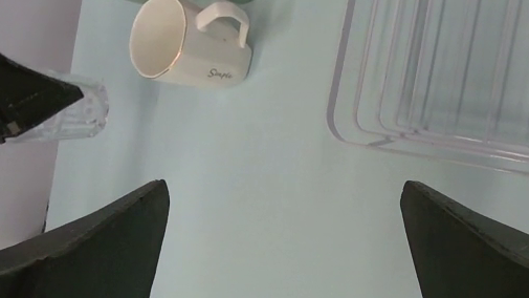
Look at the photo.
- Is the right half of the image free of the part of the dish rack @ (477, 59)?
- No.
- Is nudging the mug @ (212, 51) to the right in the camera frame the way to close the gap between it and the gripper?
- Yes.
